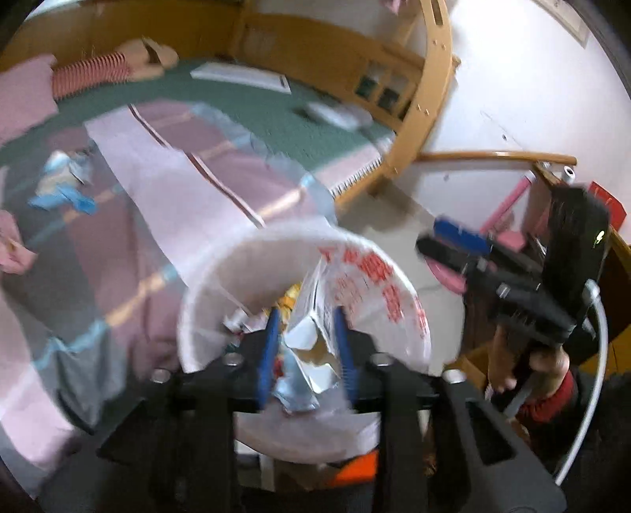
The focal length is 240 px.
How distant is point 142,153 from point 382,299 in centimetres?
51.1

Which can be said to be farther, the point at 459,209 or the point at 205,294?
the point at 459,209

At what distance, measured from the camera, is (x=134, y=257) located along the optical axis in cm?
25.3

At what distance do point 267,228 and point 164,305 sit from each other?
15.7cm

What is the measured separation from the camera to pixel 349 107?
90.2 cm

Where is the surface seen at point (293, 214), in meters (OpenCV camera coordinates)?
(-0.022, -0.069, 0.421)

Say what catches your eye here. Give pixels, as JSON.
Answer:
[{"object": "white box", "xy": [312, 316]}]

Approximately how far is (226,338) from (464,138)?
1.377 meters

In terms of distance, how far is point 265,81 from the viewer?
1008mm

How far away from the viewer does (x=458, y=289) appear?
3.438ft

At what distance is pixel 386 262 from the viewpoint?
0.313 meters

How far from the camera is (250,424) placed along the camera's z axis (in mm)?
182

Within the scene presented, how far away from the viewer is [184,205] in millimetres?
337

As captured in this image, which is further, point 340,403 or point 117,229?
point 340,403

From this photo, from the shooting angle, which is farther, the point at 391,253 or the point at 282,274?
the point at 391,253

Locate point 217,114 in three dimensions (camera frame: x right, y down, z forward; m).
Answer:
(-0.238, -0.373, 0.542)

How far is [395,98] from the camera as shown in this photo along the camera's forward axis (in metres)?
1.020

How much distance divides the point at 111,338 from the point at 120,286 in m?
0.066
